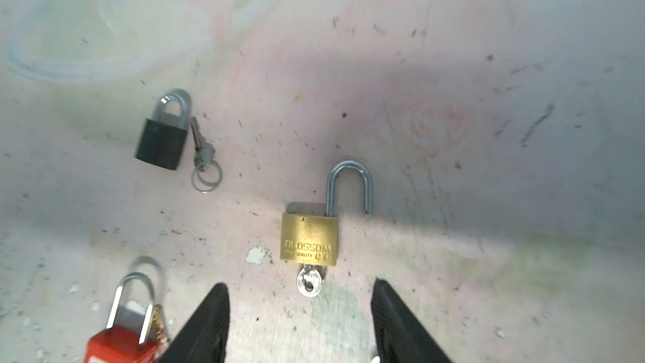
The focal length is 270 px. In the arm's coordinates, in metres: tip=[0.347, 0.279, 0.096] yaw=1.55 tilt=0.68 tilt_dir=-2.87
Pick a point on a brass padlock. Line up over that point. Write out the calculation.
Brass padlock: at (309, 237)
Where the gripper would land: (321, 253)
Offset right in the picture: about -0.007 m
Offset up in the picture: about 0.009 m
Picture right, in the arm's axes = (cos(yaw), sin(yaw)) = (cos(1.55), sin(1.55)) = (0.021, 1.000)
Picture up, in the arm's axes = (-sin(yaw), cos(yaw)) = (-1.000, 0.021)
Move = offset right * picture right + offset up * picture up = -0.007 * (0.021, 1.000) + 0.009 * (-1.000, 0.021) = (-0.009, -0.007) m
New position = tip + move = (0.347, 0.279) + (-0.009, -0.007) = (0.338, 0.272) m
Length of the move = sqrt((-0.009)^2 + (-0.007)^2) = 0.011 m
Already lined up (within 0.02 m)? 0.011 < 0.02, so yes
